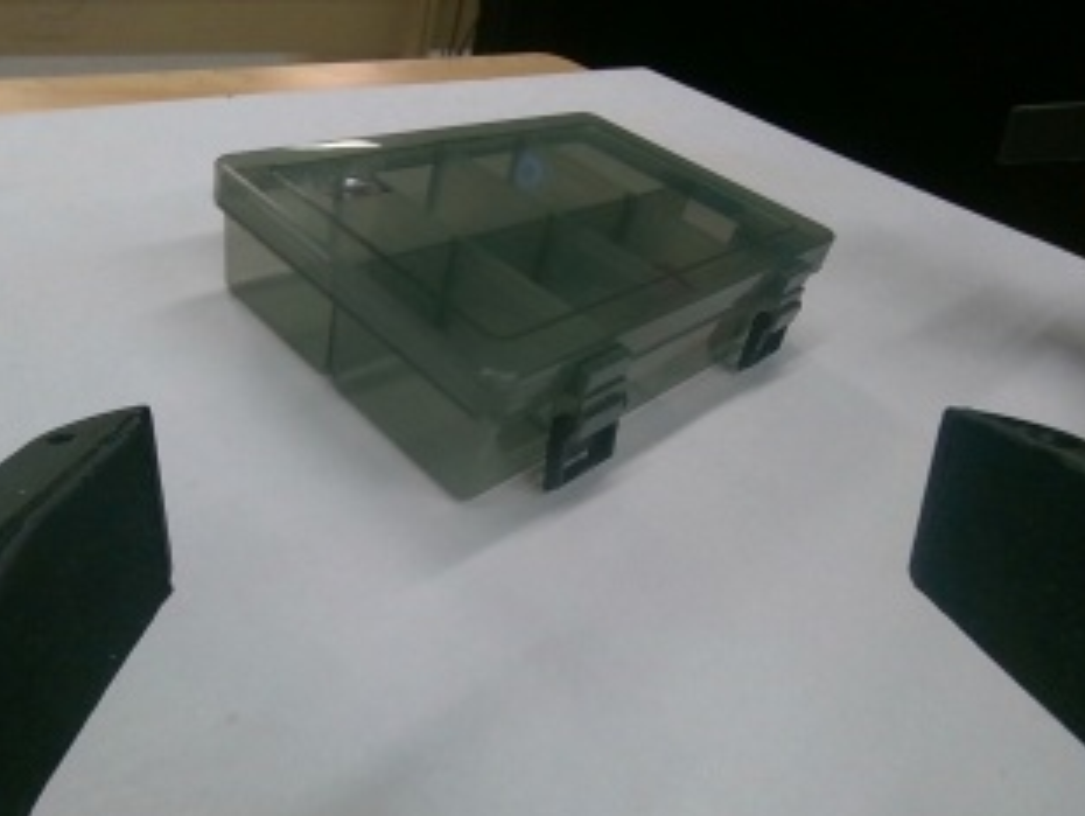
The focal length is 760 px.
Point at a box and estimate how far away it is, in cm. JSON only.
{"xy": [505, 271], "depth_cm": 23.1}
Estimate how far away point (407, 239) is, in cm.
24.5
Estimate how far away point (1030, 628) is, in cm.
8.3
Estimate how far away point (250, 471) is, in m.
0.206
